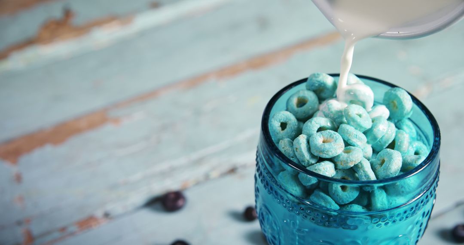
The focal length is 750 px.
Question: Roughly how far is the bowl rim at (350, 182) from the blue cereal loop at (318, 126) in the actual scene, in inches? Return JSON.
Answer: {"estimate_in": 1.3}

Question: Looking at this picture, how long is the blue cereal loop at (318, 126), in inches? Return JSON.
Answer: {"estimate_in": 0.6}

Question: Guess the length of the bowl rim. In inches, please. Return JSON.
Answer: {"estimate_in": 3.0}

